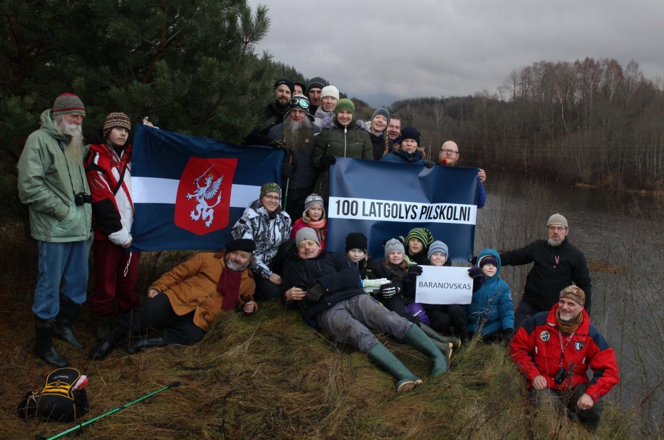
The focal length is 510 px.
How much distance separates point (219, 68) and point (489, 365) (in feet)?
13.7

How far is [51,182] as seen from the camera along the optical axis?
4.20 metres

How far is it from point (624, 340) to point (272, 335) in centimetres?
1503

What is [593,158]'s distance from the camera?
44.6m

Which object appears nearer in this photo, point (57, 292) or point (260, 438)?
point (260, 438)

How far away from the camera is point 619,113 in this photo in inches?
2032

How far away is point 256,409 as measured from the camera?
145 inches

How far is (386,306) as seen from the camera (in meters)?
5.55

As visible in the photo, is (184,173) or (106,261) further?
(184,173)

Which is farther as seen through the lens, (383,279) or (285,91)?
(285,91)

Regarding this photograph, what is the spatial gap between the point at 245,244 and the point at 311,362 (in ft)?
4.50

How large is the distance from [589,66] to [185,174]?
72.6 metres

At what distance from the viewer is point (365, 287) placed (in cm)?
548

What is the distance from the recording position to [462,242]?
22.4ft

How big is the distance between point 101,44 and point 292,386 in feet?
13.6

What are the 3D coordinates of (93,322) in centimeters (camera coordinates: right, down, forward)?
(-256, 110, 542)

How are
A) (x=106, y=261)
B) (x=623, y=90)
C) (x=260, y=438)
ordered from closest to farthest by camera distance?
(x=260, y=438) → (x=106, y=261) → (x=623, y=90)

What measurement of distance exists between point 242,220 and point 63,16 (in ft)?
9.26

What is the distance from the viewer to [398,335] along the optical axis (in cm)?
480

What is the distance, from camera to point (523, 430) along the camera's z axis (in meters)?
4.17

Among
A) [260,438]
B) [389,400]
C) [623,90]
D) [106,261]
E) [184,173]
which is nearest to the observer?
[260,438]

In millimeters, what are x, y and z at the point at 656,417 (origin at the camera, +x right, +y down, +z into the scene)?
(7341, 4464, 11422)

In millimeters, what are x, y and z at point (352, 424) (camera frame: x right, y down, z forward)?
(148, 1481, 3660)
